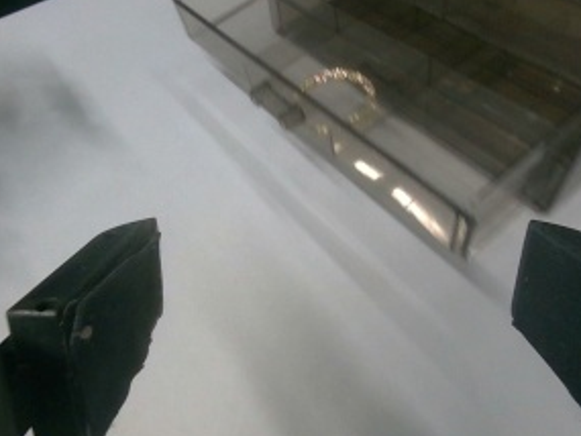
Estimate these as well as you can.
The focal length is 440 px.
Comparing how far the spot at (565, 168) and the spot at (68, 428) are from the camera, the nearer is the spot at (68, 428).
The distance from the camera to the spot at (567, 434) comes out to 165 mm.
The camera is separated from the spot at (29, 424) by 63 mm.
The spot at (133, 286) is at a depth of 78 mm.
